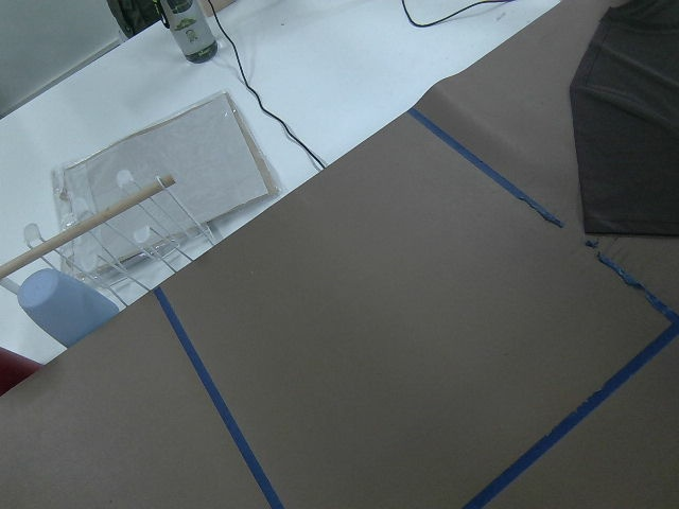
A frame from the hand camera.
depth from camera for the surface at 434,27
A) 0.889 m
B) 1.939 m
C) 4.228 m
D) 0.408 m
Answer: A
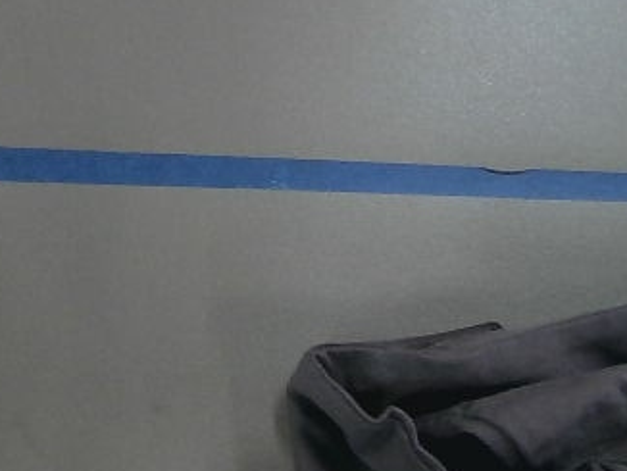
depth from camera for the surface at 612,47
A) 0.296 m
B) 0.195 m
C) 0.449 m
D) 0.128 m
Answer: A
